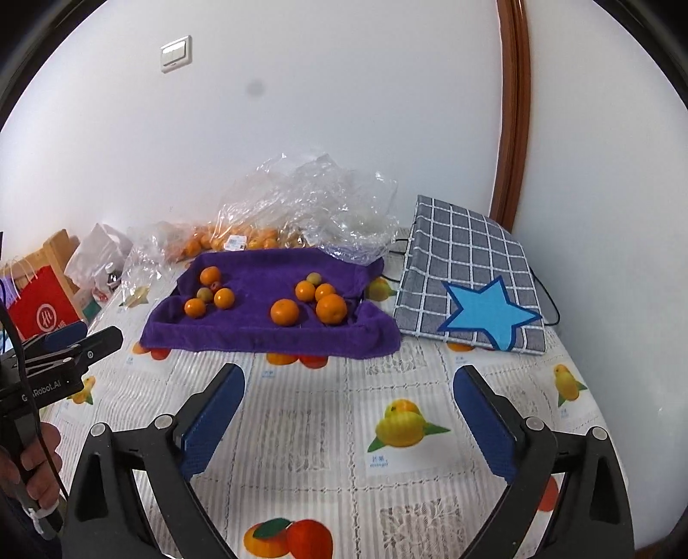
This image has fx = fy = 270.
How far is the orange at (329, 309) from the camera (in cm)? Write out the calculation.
Physical size ≈ 4.3 cm
Endpoints: (315, 309), (347, 309)
Apparent size = 347 - 315 = 32 px
Distance = focal length * physical size / apparent size = 270 * 4.3 / 32 = 36.3 cm
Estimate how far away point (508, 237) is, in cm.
46.8
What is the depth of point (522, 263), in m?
0.420
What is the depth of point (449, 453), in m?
0.222
